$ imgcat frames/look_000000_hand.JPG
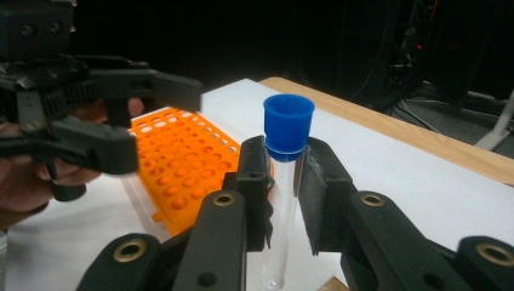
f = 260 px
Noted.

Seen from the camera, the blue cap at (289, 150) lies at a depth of 0.07 m.
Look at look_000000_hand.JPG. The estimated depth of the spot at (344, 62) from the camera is 1.54 m.
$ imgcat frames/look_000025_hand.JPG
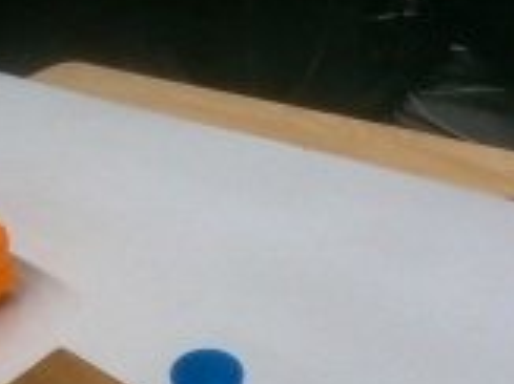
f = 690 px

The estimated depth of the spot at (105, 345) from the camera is 0.34 m.
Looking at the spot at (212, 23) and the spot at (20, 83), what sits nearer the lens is the spot at (20, 83).
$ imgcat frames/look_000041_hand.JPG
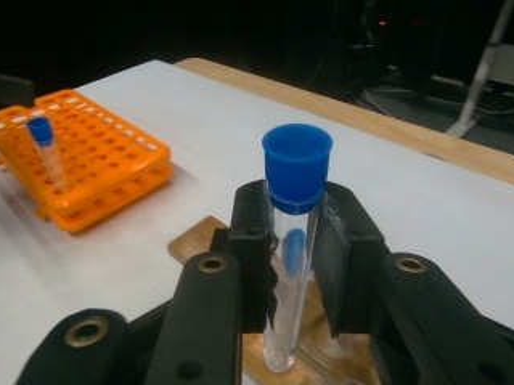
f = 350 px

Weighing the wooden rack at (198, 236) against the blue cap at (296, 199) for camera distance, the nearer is the blue cap.
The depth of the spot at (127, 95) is 0.58 m.
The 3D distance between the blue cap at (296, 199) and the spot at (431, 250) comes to 0.27 m.
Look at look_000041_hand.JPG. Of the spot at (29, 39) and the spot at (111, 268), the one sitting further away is the spot at (29, 39).
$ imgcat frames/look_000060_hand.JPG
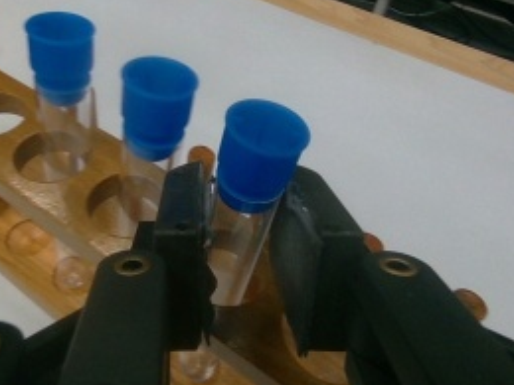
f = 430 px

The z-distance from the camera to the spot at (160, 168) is 0.08 m.
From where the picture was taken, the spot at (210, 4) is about 0.38 m away.
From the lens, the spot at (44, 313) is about 0.17 m away.
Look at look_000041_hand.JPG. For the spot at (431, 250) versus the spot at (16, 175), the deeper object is the spot at (16, 175).
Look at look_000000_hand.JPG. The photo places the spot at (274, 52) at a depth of 1.60 m.
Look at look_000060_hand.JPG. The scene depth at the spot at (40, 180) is 0.12 m.
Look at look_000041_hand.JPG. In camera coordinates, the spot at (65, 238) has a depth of 0.33 m.
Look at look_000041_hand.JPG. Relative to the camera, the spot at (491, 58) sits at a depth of 1.41 m.
